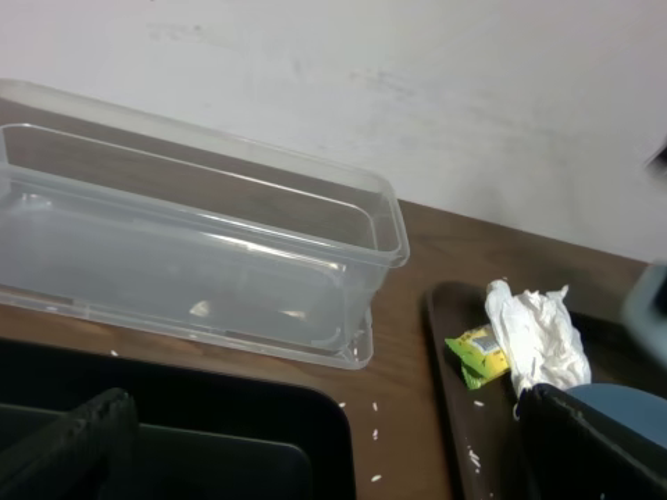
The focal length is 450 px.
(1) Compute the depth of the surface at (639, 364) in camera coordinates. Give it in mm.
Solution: It's roughly 445 millimeters from the lens.
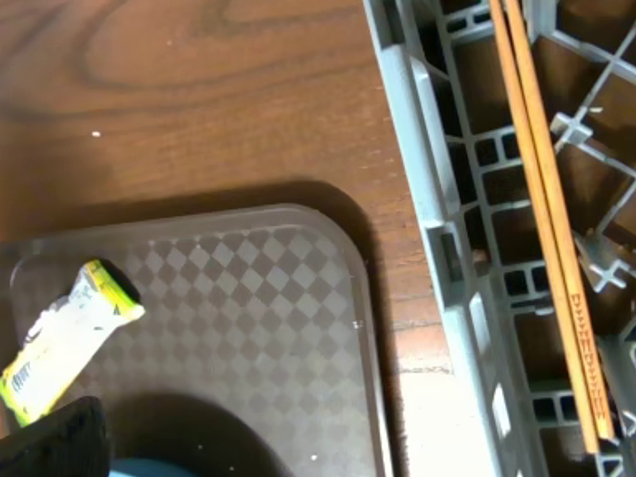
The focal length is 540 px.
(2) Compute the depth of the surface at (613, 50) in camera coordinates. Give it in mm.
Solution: It's roughly 241 millimeters from the lens.
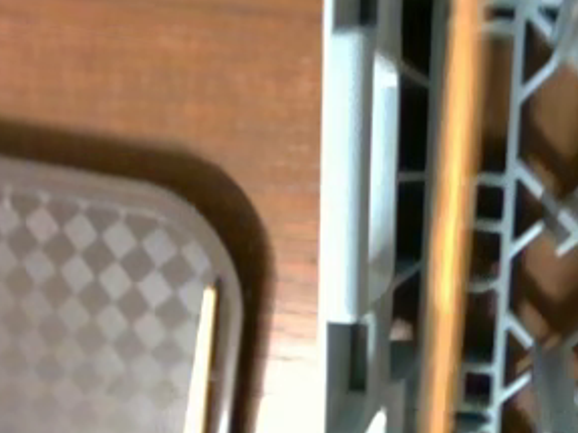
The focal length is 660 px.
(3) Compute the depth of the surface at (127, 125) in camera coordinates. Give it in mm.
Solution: It's roughly 280 millimeters from the lens.
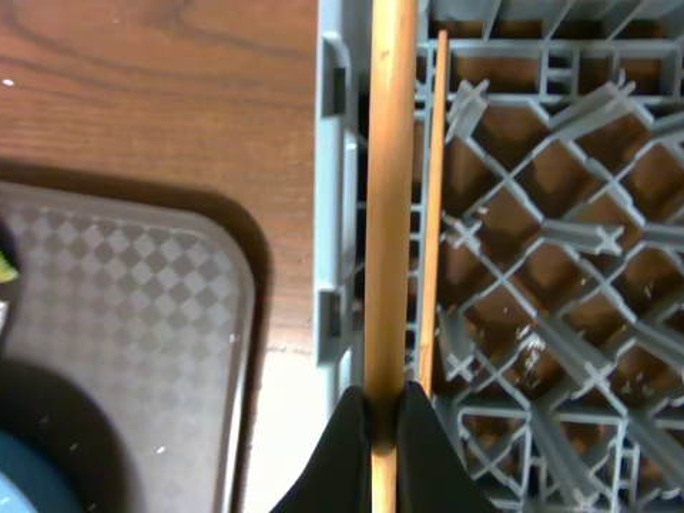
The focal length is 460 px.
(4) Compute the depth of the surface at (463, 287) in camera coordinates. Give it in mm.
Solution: It's roughly 267 millimeters from the lens.
